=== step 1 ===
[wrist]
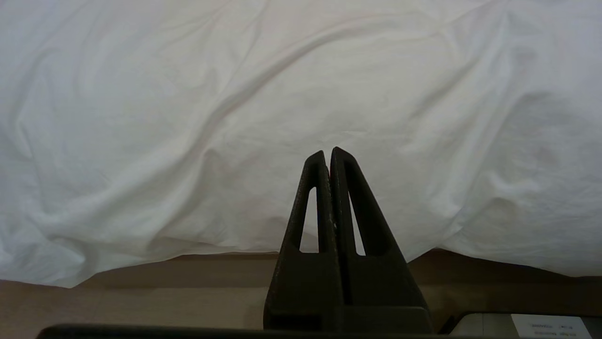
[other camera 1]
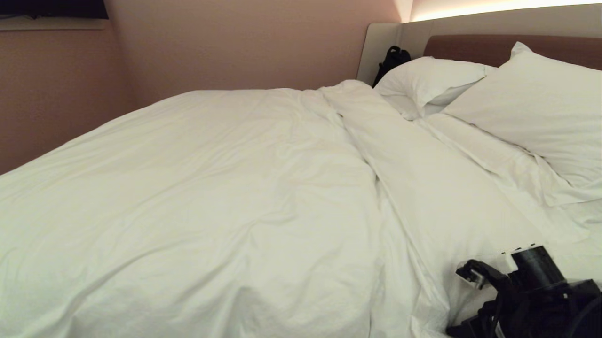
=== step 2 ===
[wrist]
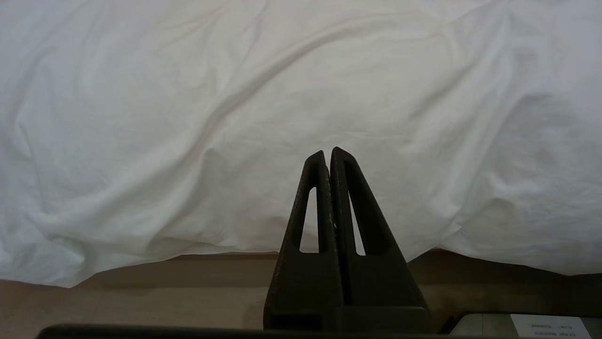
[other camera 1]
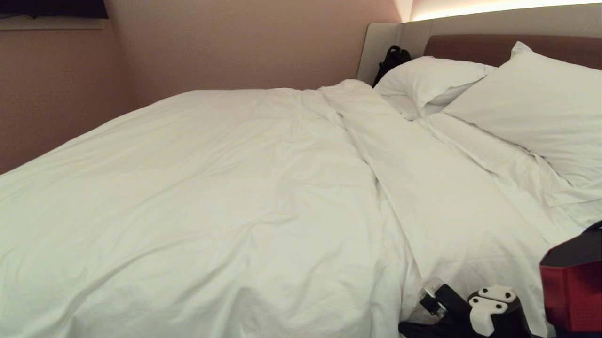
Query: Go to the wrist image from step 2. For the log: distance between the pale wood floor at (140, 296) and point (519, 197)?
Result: 80.9 cm
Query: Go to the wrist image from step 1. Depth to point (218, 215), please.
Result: 35.5 cm
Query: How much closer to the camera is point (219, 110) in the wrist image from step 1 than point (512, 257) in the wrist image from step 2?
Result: 5.8 cm
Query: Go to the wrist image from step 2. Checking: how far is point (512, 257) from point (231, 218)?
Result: 32.5 cm
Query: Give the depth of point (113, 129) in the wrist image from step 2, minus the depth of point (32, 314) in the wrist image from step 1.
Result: -43.5 cm
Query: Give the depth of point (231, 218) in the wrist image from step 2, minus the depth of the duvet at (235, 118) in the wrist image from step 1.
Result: 5.8 cm
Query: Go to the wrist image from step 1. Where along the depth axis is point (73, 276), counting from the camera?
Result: 39.1 cm
